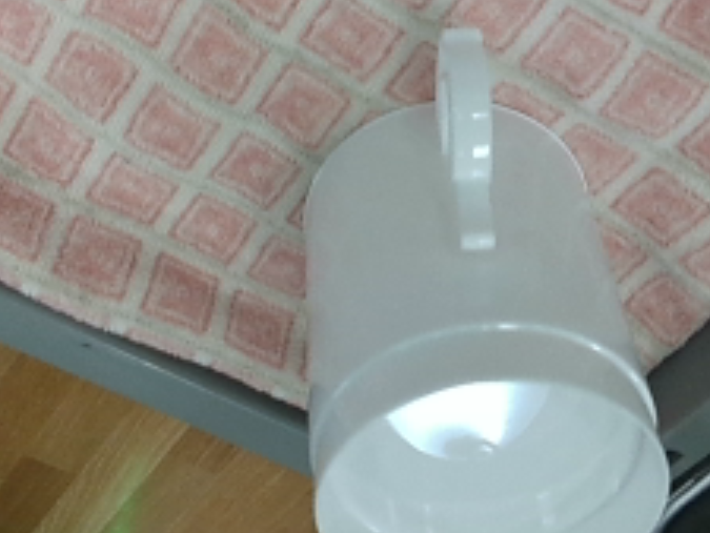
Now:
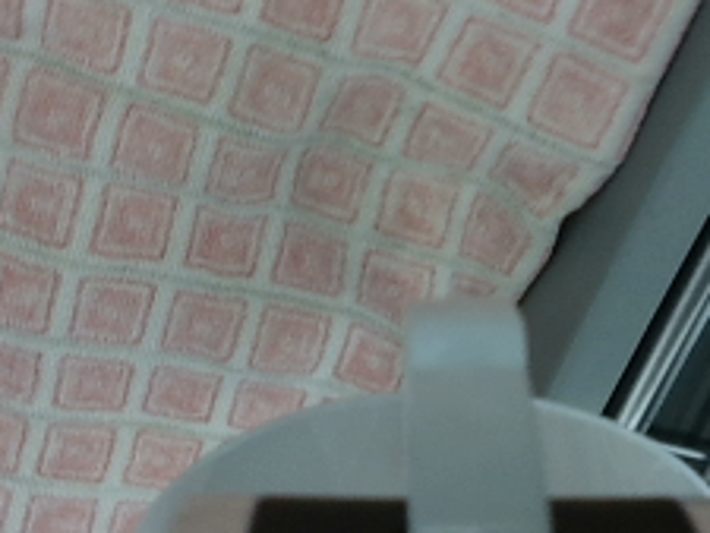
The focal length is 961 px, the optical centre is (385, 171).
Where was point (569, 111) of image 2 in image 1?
out of view
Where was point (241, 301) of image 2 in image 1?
[621, 42]
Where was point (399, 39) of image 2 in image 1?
out of view
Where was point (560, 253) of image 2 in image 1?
out of view
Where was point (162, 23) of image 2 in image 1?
out of view
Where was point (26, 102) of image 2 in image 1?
out of view
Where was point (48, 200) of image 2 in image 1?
out of view
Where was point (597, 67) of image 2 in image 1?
out of view
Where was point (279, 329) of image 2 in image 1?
[644, 85]
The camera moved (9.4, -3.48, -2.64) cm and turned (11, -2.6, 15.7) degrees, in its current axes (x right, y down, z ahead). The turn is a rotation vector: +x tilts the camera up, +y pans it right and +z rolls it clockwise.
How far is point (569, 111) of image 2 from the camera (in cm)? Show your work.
In image 1: out of view, so can't triangulate
Estimated depth ≈ 21.9 cm
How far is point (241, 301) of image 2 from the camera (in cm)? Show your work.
In image 1: (621, 42)
Lens distortion: small
With the camera's turn undone = (621, 42) rotated by (-11, 2.6, -15.7) degrees = (645, 160)
Disparity in x = 645 - 241 = 404 px
Pixels from centre = 645 - 385 = 260 px
Depth = (focal length · move right - pixels from centre · move ahead) / disparity = (961 · 9.4 - 260 · (-2.64)) / 404 = (9033.4 - (-686.4)) / 404 = 9719.8 / 404 = 24.1 cm
